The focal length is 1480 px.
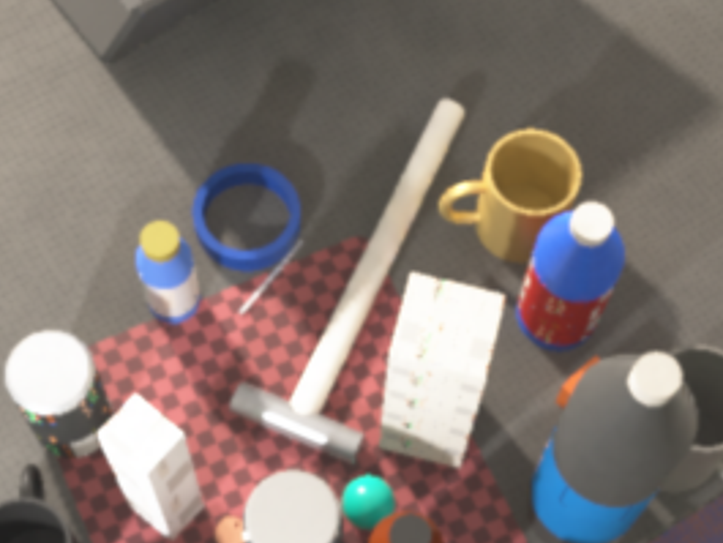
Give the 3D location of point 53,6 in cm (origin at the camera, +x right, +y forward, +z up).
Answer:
(-28.3, 139.0, 24.3)

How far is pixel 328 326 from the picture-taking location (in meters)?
1.247

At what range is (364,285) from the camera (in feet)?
4.119

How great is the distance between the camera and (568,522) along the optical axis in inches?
43.77

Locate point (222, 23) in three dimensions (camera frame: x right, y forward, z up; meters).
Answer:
(-0.128, 1.388, 0.228)

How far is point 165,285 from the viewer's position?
3.907 ft

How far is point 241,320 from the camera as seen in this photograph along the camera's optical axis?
4.157 ft

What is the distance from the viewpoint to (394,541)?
3.413 feet

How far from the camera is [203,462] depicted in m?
1.215

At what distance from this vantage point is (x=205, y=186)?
1.292 meters
